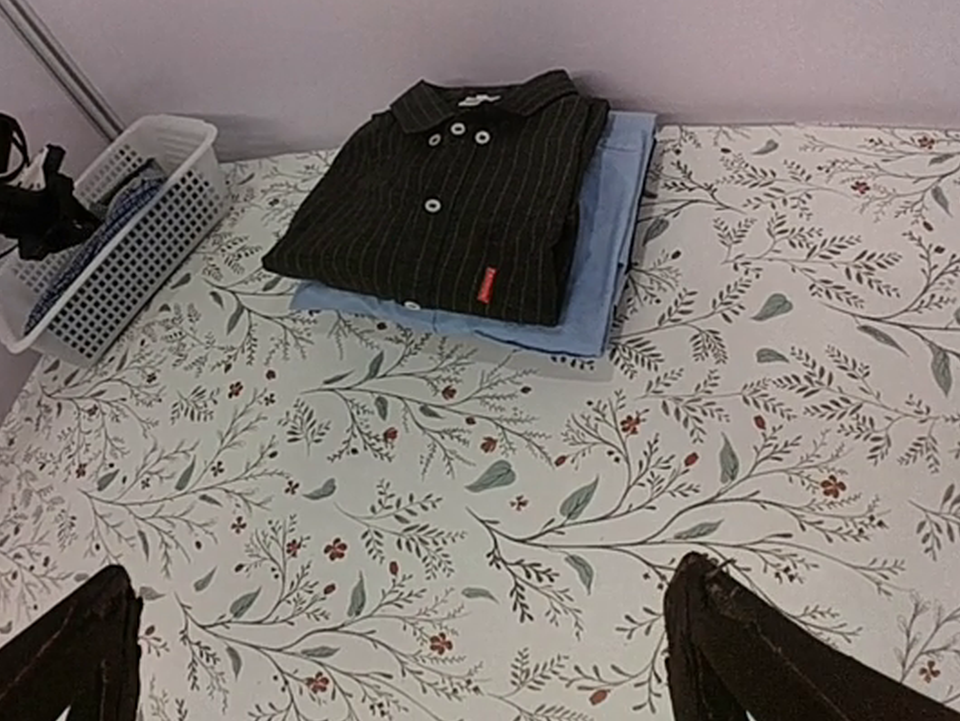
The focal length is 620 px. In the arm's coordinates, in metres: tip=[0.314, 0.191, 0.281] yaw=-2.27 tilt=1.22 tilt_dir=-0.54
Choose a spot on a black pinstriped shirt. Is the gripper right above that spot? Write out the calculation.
Black pinstriped shirt: at (441, 209)
Spot straight below the gripper: (606, 688)
Error right in the image ~ -0.044 m
Error up in the image ~ 0.317 m
Image right, in the arm's axes = (cos(yaw), sin(yaw)) = (cos(-2.27), sin(-2.27)) = (-0.644, -0.765)
Image up, in the arm's axes = (-sin(yaw), cos(yaw)) = (0.765, -0.644)
Move = error right * image right + error up * image up = -0.044 * (-0.644, -0.765) + 0.317 * (0.765, -0.644) = (0.271, -0.170) m
New position = tip + move = (0.314, 0.191) + (0.271, -0.170) = (0.585, 0.021) m
Distance to move = sqrt(0.271**2 + (-0.170)**2) = 0.320 m
Lined up (within 0.02 m)? 0.320 >= 0.02, so no
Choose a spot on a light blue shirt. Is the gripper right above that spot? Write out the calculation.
Light blue shirt: at (614, 176)
Spot straight below the gripper: (606, 688)
Error right in the image ~ 0.085 m
Error up in the image ~ 0.335 m
Image right, in the arm's axes = (cos(yaw), sin(yaw)) = (cos(-2.27), sin(-2.27)) = (-0.644, -0.765)
Image up, in the arm's axes = (-sin(yaw), cos(yaw)) = (0.765, -0.644)
Move = error right * image right + error up * image up = 0.085 * (-0.644, -0.765) + 0.335 * (0.765, -0.644) = (0.202, -0.281) m
New position = tip + move = (0.314, 0.191) + (0.202, -0.281) = (0.516, -0.090) m
Distance to move = sqrt(0.202**2 + (-0.281)**2) = 0.346 m
Lined up (within 0.02 m)? 0.346 >= 0.02, so no
